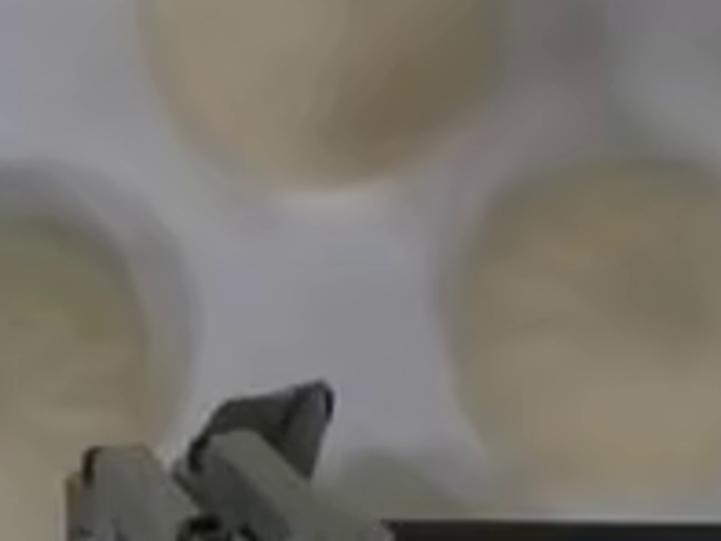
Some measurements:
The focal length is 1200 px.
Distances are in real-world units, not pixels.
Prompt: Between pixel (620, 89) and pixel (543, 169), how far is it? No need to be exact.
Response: 3 centimeters

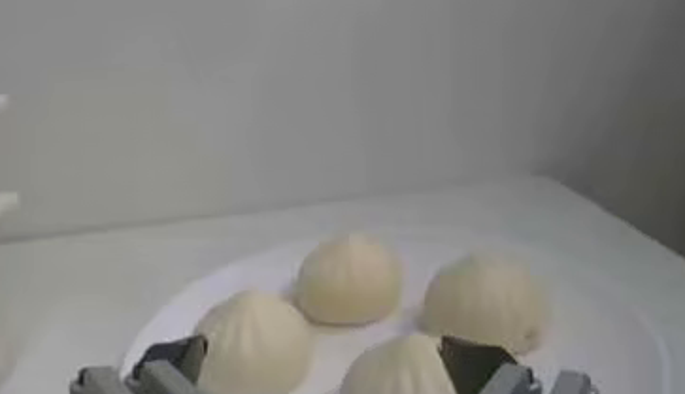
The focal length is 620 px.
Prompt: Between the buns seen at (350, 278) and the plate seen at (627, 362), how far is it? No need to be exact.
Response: 18 centimeters

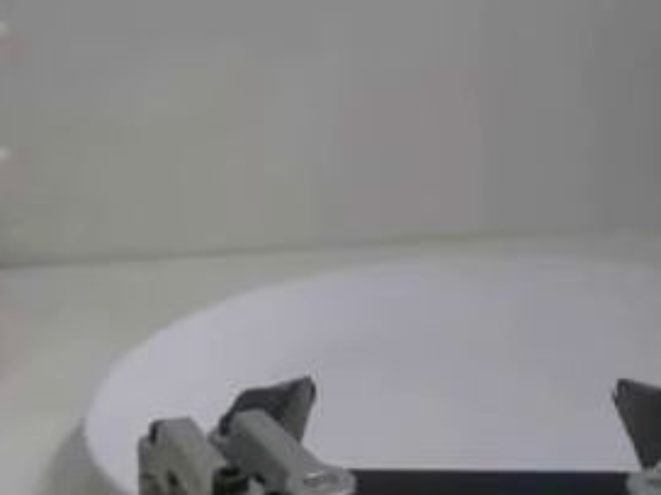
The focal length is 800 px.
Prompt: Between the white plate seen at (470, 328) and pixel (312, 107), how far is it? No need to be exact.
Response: 29 centimeters

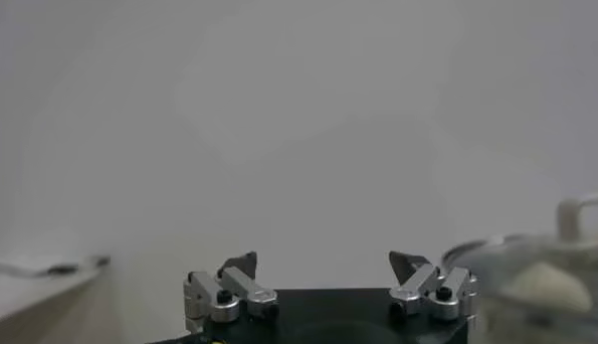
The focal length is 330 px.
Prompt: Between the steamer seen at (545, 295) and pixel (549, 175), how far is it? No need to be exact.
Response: 37 centimeters

